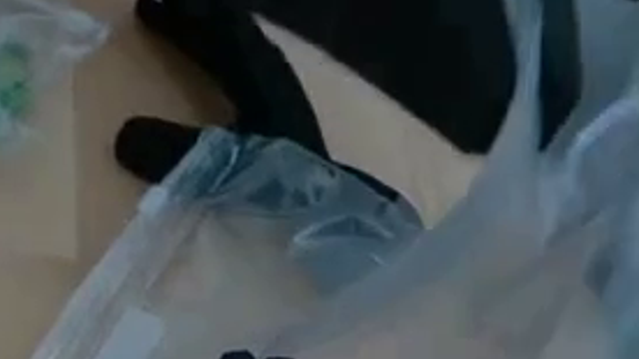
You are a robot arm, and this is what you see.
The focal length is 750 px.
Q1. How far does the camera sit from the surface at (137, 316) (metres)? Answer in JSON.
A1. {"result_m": 0.330}

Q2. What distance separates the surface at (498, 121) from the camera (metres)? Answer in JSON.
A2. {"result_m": 0.100}

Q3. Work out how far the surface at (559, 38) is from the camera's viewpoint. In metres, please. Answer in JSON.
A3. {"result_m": 0.105}

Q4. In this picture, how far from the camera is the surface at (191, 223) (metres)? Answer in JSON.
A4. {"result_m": 0.369}

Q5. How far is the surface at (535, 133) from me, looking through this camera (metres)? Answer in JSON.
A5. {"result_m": 0.098}

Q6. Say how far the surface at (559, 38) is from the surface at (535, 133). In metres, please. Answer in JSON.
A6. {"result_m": 0.015}

